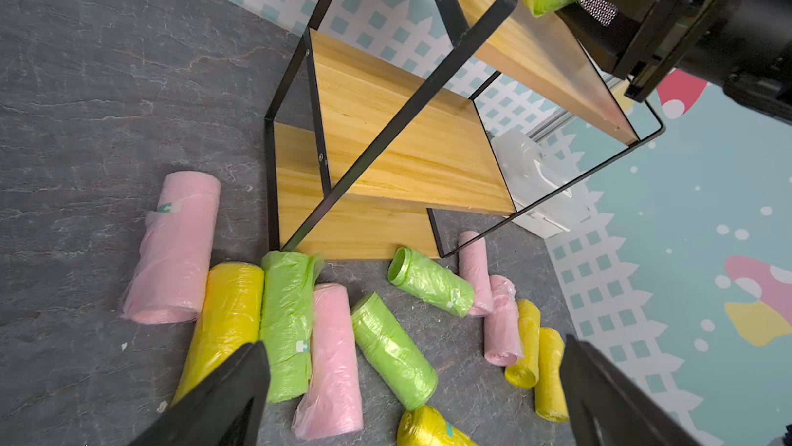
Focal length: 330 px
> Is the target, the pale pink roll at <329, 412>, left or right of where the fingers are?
Left!
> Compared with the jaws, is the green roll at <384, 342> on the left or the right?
Left, that's it.
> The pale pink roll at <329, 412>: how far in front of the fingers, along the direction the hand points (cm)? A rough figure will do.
Approximately 13 cm.
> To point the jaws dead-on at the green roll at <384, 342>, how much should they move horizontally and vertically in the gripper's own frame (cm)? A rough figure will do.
It's 3 cm left and 25 cm down.
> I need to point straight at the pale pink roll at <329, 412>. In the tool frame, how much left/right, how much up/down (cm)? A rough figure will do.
Go 8 cm left and 24 cm down.
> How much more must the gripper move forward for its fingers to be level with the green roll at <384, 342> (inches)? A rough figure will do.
Estimated 8 in.
